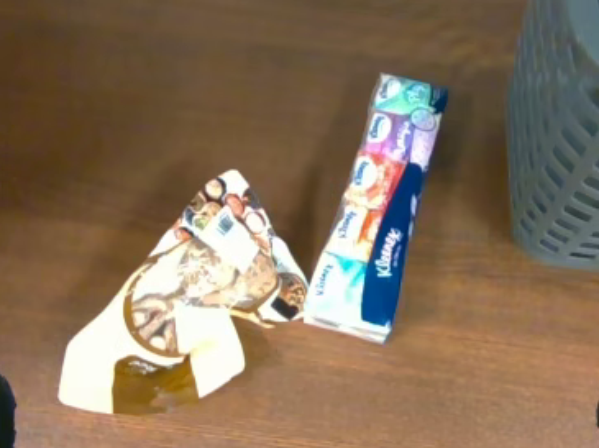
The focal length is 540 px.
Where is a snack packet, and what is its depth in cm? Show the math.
Pixel: (153, 355)
Edges: (112, 412), (271, 227)
Size in the image = √((271 − 112)² + (412 − 227)²) = 244 px
Actual size ≈ 19.3 cm
Depth = focal length × actual size / size in the image = 540 × 19.3 / 244 = 42.7 cm
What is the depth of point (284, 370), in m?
0.461
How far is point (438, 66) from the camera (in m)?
0.631
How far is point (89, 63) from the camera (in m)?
0.634
